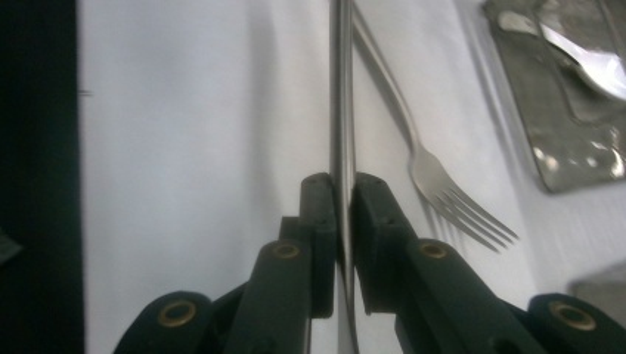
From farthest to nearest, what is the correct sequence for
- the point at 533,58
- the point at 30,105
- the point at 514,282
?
1. the point at 533,58
2. the point at 514,282
3. the point at 30,105

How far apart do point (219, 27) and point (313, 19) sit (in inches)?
2.09

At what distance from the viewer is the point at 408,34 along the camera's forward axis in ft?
0.66

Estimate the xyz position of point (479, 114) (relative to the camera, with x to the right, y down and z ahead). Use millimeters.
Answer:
(107, -40, 205)

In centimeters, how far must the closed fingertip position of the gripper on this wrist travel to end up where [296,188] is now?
4.0

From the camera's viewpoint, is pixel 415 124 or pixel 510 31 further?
pixel 510 31

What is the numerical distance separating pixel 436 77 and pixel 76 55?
0.618 feet

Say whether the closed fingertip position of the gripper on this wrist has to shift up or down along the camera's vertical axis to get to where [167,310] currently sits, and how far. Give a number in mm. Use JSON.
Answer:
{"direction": "down", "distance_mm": 16}

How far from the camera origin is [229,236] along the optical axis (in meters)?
0.13

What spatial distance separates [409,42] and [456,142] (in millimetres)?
69

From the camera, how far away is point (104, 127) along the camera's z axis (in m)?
0.13

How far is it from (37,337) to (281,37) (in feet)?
0.55

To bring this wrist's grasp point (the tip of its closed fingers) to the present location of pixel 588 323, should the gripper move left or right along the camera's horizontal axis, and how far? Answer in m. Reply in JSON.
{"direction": "right", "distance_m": 0.036}

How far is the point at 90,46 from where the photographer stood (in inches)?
5.24

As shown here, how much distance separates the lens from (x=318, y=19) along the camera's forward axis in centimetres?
17.9

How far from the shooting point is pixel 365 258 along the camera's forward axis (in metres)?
0.08

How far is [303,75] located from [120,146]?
0.09m

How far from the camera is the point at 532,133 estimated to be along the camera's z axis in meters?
0.21

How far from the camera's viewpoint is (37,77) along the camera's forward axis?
0.12m

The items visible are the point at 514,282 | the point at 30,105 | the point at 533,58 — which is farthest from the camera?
the point at 533,58

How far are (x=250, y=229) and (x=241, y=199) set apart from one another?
0.01 meters

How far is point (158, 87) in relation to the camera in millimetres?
138

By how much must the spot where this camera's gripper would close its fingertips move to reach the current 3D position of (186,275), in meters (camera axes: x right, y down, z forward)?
(-0.057, 0.031, 0.011)

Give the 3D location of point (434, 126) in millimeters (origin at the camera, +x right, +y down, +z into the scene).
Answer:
(72, -30, 189)

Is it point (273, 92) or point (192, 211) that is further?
point (273, 92)

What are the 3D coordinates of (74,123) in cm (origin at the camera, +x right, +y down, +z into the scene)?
(-9.3, -2.1, 12.5)
